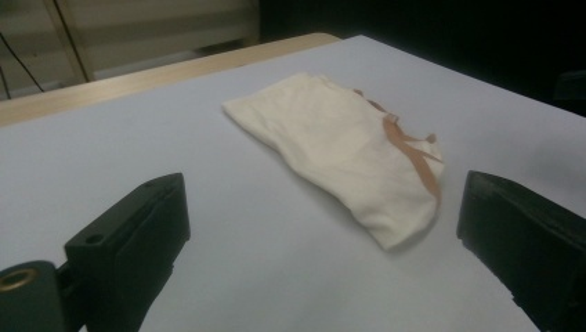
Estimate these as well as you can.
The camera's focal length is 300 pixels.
Prompt: how far away is the surface at column 462, row 259 from the camera in this shot
Use cm. Number only.
Response: 20.9

Prompt: The surface at column 342, row 281 — depth? Use cm. Number only.
Response: 18.8

Prompt: Can you tell how far the surface at column 343, row 125 is from the camera? Use cm. Number only.
Response: 31.5

Prompt: Say which is nearer to the lens: the surface at column 107, row 228 or the surface at column 391, row 118.
Response: surface at column 107, row 228

Prompt: So how far away from us is the surface at column 336, row 39 in this picture? Use cm. Number only.
Response: 59.8

Prompt: How far does the camera sit from the surface at column 35, row 181? Use cm. Number only.
Response: 22.8

Prompt: Distance of the surface at column 391, row 118 relative to the surface at column 35, row 181? Use cm. Number only.
Response: 32.3

